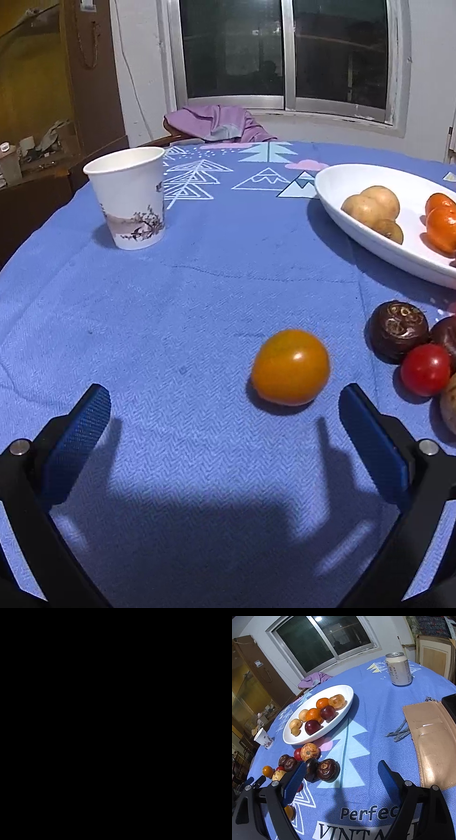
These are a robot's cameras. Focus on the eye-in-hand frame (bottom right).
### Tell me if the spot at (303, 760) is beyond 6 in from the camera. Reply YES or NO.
YES.

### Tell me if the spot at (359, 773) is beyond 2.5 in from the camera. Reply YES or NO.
YES.

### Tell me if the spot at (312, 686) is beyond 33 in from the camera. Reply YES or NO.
YES.

